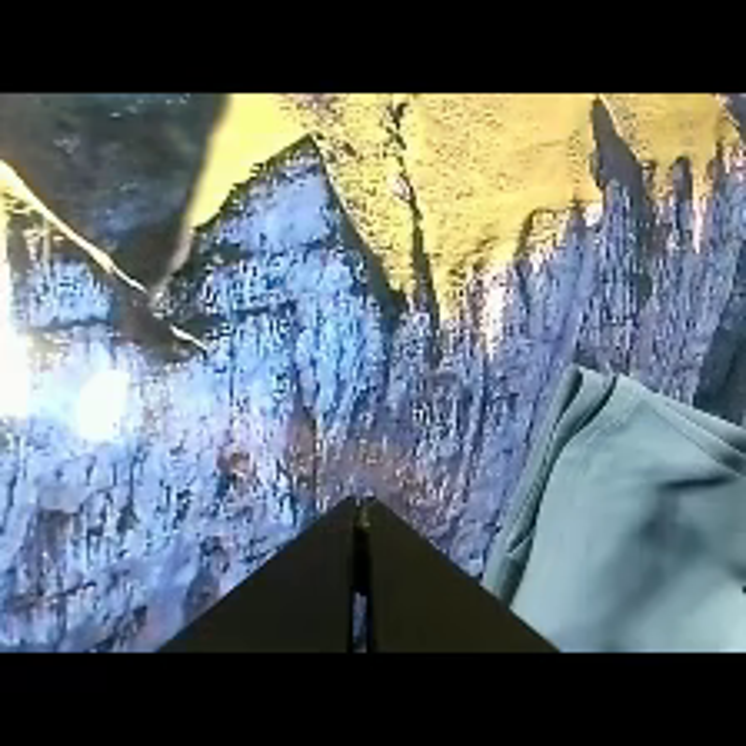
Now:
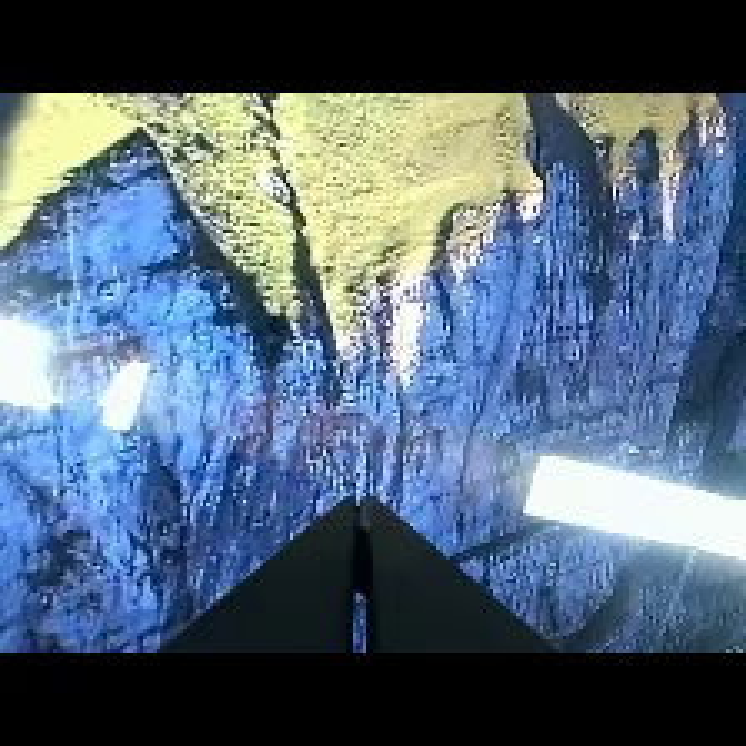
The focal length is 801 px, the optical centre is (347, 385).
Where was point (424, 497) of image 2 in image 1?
[498, 450]
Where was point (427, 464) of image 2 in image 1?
[503, 422]
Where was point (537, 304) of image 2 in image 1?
[594, 295]
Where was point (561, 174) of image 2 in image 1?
[616, 190]
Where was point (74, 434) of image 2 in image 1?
[244, 375]
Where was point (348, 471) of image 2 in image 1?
[443, 422]
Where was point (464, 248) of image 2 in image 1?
[540, 244]
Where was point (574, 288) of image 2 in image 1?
[622, 284]
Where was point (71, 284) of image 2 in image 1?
[250, 255]
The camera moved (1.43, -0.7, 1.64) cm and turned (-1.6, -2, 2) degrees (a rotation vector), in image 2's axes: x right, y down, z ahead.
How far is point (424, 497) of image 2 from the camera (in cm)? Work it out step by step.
Same point in image 1: (498, 450)
Lens distortion: small
Without the rotation = (498, 450) rotated by (1.6, 2, -2) degrees = (529, 422)
Shift in x = 529 − 424 = 105 px
Pixels from centre = 529 − 347 = 182 px
Depth = (focal length × move right − pixels from centre × move ahead) ÷ shift = (801 × 1.43 − 182 × 1.64) ÷ 105 = (1145.43 − 298.48) ÷ 105 = 846.95 ÷ 105 = 8.1 cm
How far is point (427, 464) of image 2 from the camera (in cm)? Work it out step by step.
Same point in image 1: (503, 422)
Lens distortion: small
Without the rotation = (503, 422) rotated by (1.6, 2, -2) degrees = (533, 394)
Shift in x = 533 − 427 = 106 px
Pixels from centre = 533 − 347 = 186 px
Depth = (focal length × move right − pixels from centre × move ahead) ÷ shift = (801 × 1.43 − 186 × 1.64) ÷ 106 = (1145.43 − 305.04) ÷ 106 = 840.39 ÷ 106 = 7.9 cm
